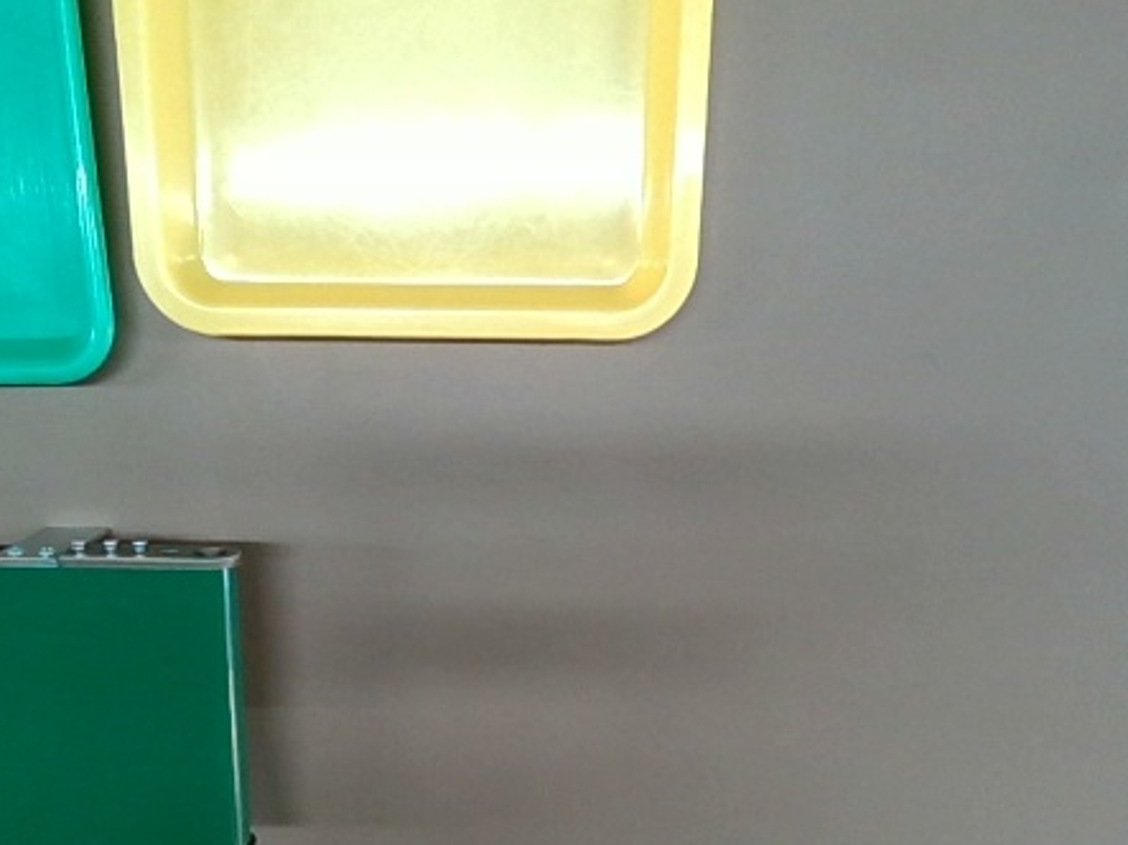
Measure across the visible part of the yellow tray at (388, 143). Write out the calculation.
Real size ≈ 26.3 cm
Edges: (128, 145), (701, 145)
Size in pixels = 701 − 128 = 573 px
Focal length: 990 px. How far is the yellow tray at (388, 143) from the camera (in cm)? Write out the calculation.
Depth = focal length × real size / size in pixels = 990 × 26.3 / 573 = 45.4 cm
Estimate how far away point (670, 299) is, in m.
0.465
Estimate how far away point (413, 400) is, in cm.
50.4
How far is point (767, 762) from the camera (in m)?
0.554
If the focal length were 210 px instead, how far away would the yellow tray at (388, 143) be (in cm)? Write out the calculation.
Depth = focal length × real size / size in pixels = 210 × 26.3 / 573 = 9.6 cm
